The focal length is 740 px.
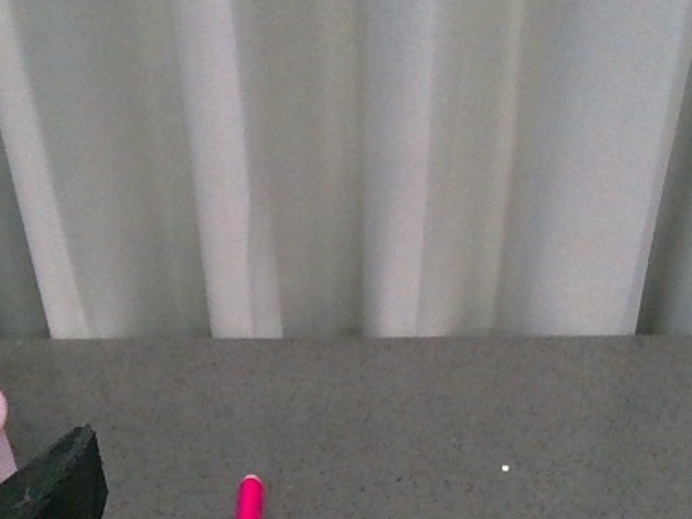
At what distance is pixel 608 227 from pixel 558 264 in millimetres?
52

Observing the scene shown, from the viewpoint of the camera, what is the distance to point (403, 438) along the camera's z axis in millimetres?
522

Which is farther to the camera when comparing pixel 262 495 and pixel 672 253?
pixel 672 253

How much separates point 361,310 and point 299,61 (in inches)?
9.24

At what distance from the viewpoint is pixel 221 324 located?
65.1 cm

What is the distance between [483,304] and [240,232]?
24.1cm

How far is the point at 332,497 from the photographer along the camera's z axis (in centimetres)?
47.1

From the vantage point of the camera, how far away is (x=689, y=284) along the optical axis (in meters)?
0.65

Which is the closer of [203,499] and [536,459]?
[203,499]

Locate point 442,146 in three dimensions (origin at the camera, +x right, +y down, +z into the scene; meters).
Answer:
(0.074, -0.087, 0.572)

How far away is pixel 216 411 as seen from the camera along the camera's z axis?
1.808 feet

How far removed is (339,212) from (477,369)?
17.9 centimetres

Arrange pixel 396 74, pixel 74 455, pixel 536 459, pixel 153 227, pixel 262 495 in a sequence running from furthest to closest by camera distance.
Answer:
pixel 153 227
pixel 396 74
pixel 536 459
pixel 262 495
pixel 74 455

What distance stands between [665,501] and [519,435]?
103 mm

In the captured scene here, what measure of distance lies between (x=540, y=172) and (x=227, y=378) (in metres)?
0.30

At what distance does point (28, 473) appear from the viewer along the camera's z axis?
0.279 ft

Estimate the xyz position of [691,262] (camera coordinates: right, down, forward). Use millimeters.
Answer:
(303, 3, 648)

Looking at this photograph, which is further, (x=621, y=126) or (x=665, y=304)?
(x=665, y=304)

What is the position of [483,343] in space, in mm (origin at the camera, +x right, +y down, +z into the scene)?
(117, 72, 630)

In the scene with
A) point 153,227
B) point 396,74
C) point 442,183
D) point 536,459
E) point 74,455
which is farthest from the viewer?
point 153,227

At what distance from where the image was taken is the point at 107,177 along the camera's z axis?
59.6cm

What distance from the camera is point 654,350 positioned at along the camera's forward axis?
24.24 inches

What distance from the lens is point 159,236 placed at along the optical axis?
25.84 inches
